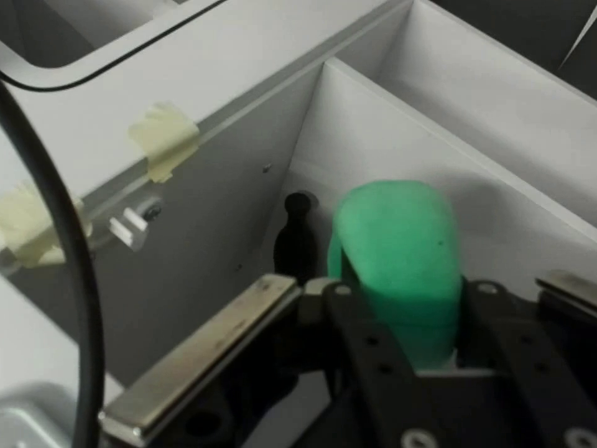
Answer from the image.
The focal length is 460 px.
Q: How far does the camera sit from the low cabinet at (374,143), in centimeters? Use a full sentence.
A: Seen from the camera, the low cabinet at (374,143) lies at a depth of 25.3 centimeters.
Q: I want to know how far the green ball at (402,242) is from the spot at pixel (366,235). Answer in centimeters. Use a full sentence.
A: Going straight from the green ball at (402,242) to the spot at pixel (366,235) covers 1.2 centimeters.
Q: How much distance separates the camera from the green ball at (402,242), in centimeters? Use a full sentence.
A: The distance from the camera to the green ball at (402,242) is 14.1 centimeters.
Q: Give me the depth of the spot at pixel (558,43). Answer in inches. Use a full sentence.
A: Along the camera's viewing axis, the spot at pixel (558,43) is 14.0 inches out.
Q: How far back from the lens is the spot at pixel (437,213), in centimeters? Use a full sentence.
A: The spot at pixel (437,213) lies at roughly 14.8 centimeters from the camera.
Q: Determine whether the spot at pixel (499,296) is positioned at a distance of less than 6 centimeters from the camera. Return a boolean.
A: false
